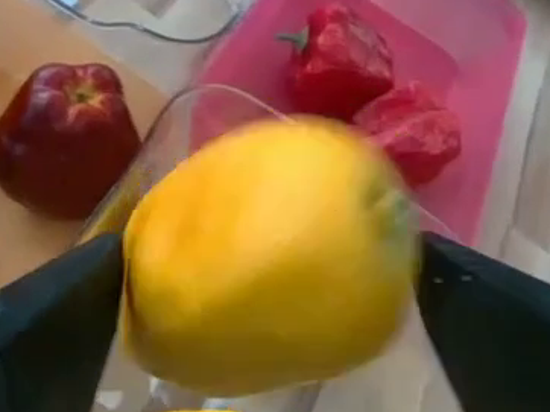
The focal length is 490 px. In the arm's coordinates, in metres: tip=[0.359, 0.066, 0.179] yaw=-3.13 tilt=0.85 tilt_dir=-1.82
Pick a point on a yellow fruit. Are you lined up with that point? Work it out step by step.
Yellow fruit: pixel (263, 251)
Where the gripper would land if it went straight down: (273, 257)
Gap right in the image ≈ -0.010 m
Gap up in the image ≈ -0.006 m
Image right, in the arm's axes = (cos(yaw), sin(yaw)) = (cos(-3.13), sin(-3.13)) = (-1.000, -0.012)
Image up, in the arm's axes = (-sin(yaw), cos(yaw)) = (0.012, -1.000)
Move = gap right × image right + gap up × image up = -0.010 × (-1.000, -0.012) + (-0.006) × (0.012, -1.000) = (0.010, 0.006) m
Goal = tip + move = (0.359, 0.066) + (0.010, 0.006) = (0.369, 0.072) m
Length of the move = √(0.010² + 0.006²) = 0.012 m
Lined up (within 0.02 m)? 0.012 < 0.02, so yes
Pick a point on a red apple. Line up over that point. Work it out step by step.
Red apple: pixel (61, 139)
Where the gripper would land if it went straight down: (273, 257)
Gap right in the image ≈ -0.059 m
Gap up in the image ≈ 0.080 m
Image right, in the arm's axes = (cos(yaw), sin(yaw)) = (cos(-3.13), sin(-3.13)) = (-1.000, -0.012)
Image up, in the arm's axes = (-sin(yaw), cos(yaw)) = (0.012, -1.000)
Move = gap right × image right + gap up × image up = -0.059 × (-1.000, -0.012) + 0.080 × (0.012, -1.000) = (0.060, -0.079) m
Goal = tip + move = (0.359, 0.066) + (0.060, -0.079) = (0.419, -0.013) m
Length of the move = √(0.060² + (-0.079)²) = 0.099 m
Lined up before the move (within 0.02 m)? 0.099 ≥ 0.02, so no
